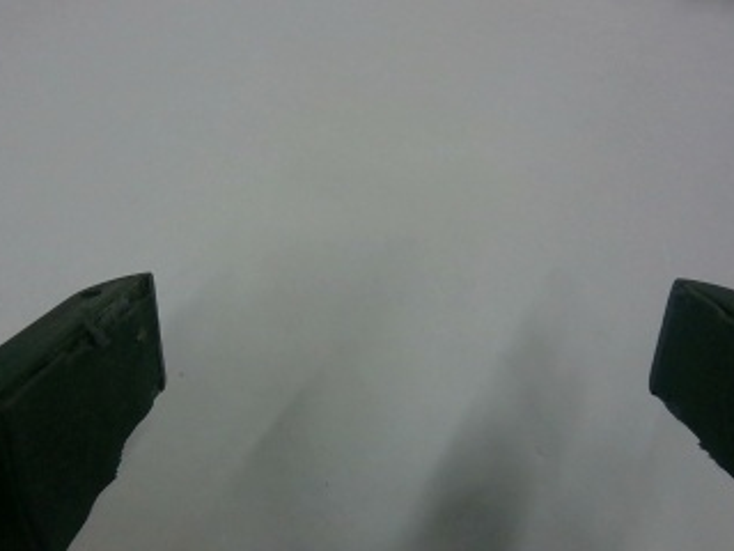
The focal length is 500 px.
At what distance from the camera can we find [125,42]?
0.659 feet

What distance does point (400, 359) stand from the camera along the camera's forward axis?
0.136 meters

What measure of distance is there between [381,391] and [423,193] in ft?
0.229

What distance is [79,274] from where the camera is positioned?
144 mm

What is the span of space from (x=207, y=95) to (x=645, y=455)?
0.184 m

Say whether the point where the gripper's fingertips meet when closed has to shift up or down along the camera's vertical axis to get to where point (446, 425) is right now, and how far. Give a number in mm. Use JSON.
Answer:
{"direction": "down", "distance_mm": 31}

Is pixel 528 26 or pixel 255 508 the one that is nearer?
pixel 255 508

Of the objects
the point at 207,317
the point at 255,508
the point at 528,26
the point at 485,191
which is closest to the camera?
the point at 255,508

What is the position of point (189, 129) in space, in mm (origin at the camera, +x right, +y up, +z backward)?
(-64, 52, -177)

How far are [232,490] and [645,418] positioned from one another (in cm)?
10.7

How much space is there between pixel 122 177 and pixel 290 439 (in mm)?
104

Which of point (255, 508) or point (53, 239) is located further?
point (53, 239)

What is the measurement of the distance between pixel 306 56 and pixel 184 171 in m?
0.075

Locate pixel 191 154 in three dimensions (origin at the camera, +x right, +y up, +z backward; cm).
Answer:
(-6.1, 4.2, -17.1)

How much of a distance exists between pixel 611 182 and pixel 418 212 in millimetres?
71

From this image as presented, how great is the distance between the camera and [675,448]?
0.420 ft

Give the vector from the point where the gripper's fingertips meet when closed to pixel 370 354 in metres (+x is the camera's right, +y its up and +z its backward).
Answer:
(-0.007, -0.014, -0.023)

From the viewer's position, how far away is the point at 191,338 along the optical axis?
0.135 meters

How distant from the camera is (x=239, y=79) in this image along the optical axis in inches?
7.61

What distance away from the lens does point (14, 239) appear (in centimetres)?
14.8

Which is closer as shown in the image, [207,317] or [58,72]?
[207,317]

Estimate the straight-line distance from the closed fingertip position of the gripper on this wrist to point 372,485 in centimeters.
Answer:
4.3

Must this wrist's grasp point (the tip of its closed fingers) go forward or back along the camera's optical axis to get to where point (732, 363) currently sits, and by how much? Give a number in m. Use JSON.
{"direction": "back", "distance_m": 0.041}

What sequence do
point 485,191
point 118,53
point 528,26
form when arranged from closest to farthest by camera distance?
point 485,191 → point 118,53 → point 528,26

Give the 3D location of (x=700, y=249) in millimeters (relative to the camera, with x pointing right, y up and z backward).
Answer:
(109, 9, -163)

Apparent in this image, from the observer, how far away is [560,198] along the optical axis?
0.559 feet

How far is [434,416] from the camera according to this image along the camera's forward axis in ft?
0.421
